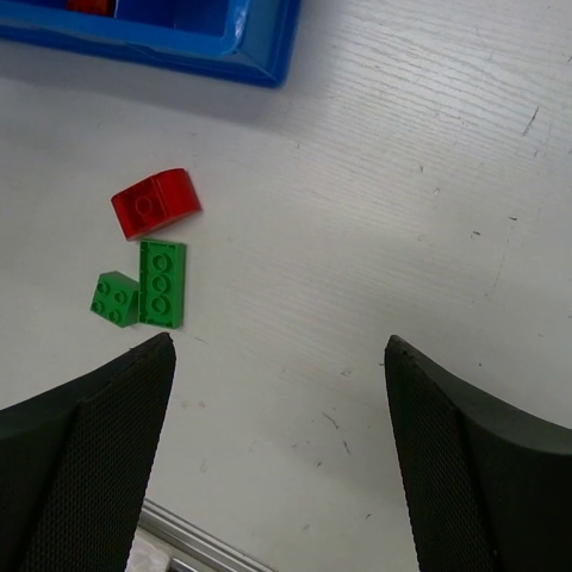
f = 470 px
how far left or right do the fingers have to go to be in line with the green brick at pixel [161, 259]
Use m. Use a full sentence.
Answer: The TCP must translate sideways to align with the green brick at pixel [161, 259], by 0.096 m to the left.
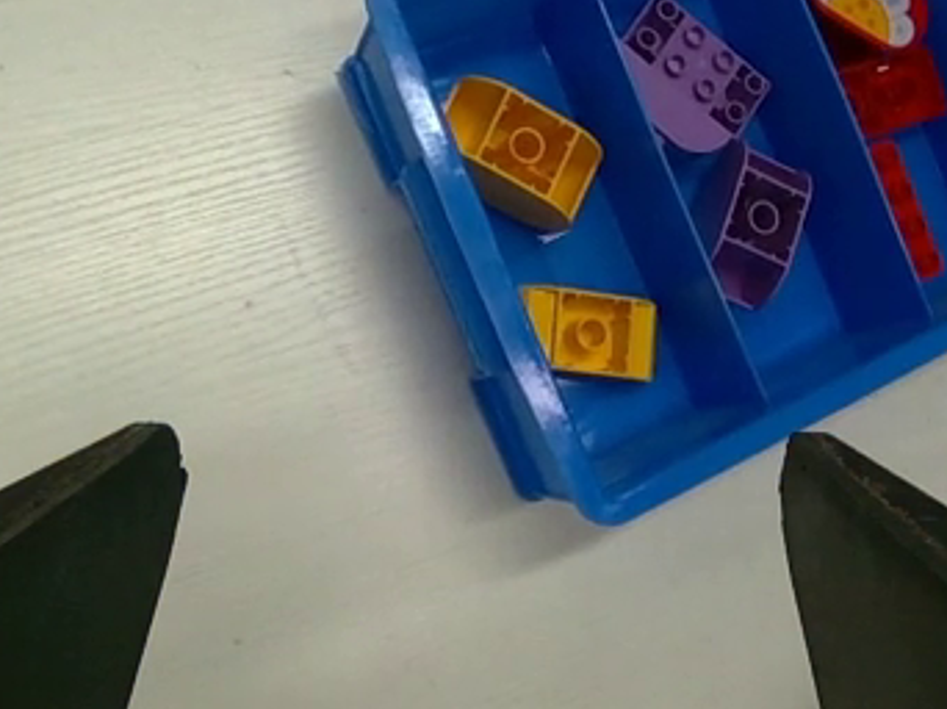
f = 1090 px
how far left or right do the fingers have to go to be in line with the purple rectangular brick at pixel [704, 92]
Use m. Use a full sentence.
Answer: The TCP must translate sideways to align with the purple rectangular brick at pixel [704, 92], by 0.083 m to the right.
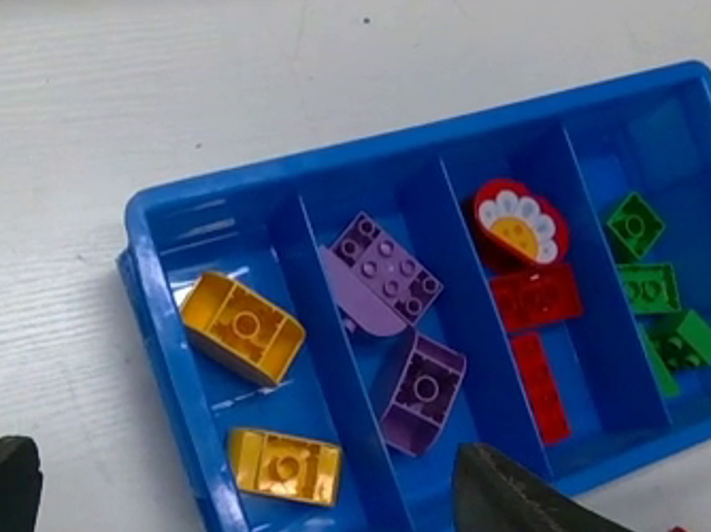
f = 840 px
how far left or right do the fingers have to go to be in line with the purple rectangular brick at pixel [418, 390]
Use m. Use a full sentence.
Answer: The TCP must translate sideways to align with the purple rectangular brick at pixel [418, 390], by 0.082 m to the right.
